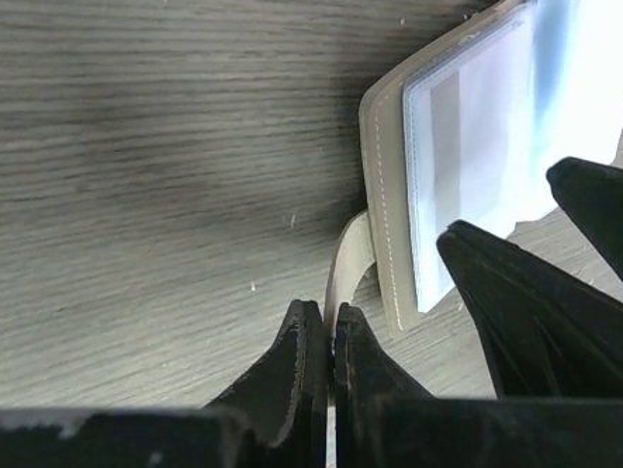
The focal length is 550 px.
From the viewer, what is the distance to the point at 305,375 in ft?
0.309

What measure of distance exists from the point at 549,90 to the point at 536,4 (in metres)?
0.031

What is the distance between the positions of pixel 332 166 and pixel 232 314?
5.2cm

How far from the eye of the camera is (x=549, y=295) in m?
0.129

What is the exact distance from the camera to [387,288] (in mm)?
194

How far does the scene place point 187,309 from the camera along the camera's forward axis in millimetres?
152

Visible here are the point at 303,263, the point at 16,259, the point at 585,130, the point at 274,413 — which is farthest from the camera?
the point at 585,130

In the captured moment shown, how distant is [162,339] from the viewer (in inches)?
5.94

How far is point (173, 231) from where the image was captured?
0.137 meters

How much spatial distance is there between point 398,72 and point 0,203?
0.327ft

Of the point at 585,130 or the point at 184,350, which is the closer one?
the point at 184,350

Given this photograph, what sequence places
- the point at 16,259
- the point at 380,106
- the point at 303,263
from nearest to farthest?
the point at 16,259, the point at 380,106, the point at 303,263

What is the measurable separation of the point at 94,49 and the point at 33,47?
1.1 centimetres

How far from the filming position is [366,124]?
0.151 m

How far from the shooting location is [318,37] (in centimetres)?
13.6

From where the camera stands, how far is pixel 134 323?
0.143m

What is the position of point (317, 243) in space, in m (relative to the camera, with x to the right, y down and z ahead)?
(0.002, 0.003, 0.171)

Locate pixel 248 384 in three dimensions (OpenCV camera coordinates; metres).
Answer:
(-0.010, 0.025, 0.090)

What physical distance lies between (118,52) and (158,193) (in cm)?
3.3

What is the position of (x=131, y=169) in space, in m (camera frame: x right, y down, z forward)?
(-0.039, -0.014, 0.122)

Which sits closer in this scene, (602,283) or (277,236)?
(277,236)

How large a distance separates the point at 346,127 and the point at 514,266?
5.9cm

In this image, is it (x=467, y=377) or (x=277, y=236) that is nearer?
(x=277, y=236)
